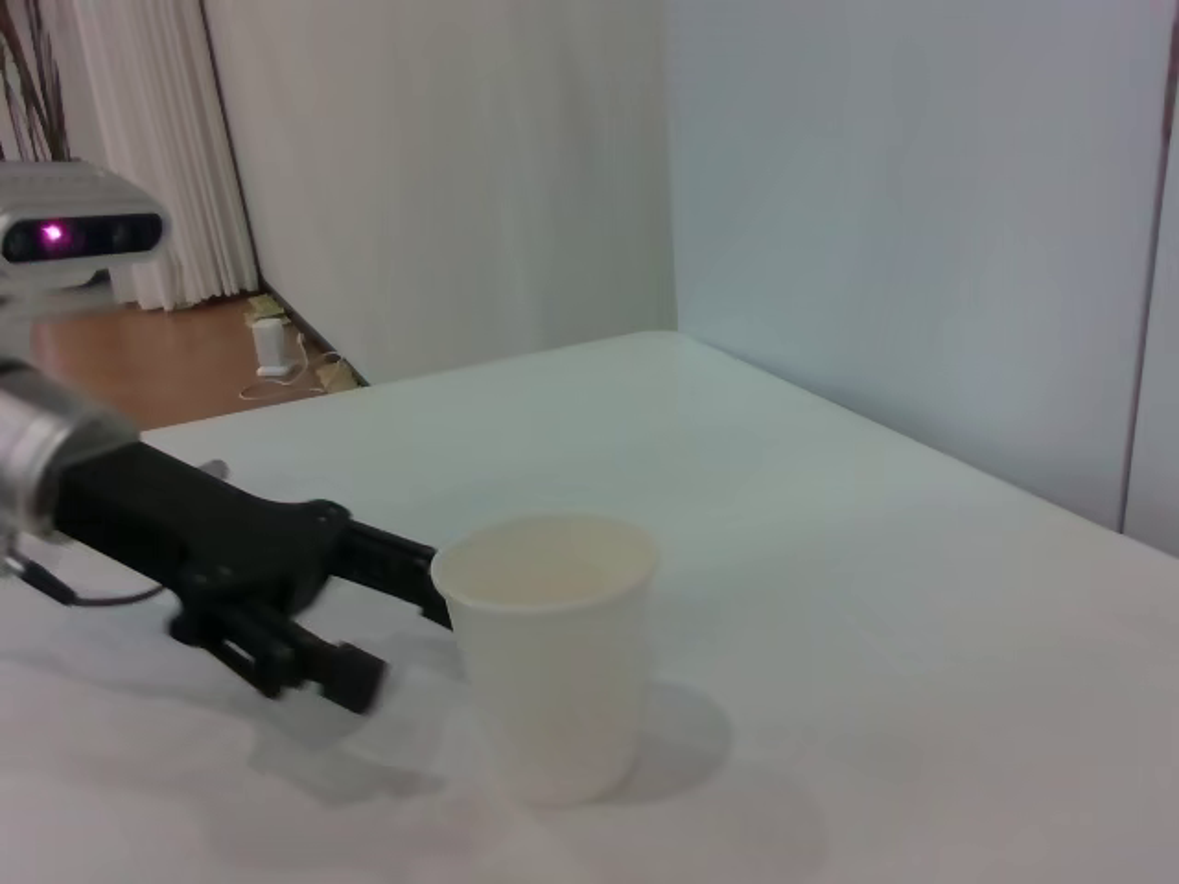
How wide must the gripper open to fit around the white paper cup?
That'd be about 57 mm.
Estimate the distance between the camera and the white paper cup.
About 381 mm.
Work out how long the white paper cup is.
Looks like 93 mm.
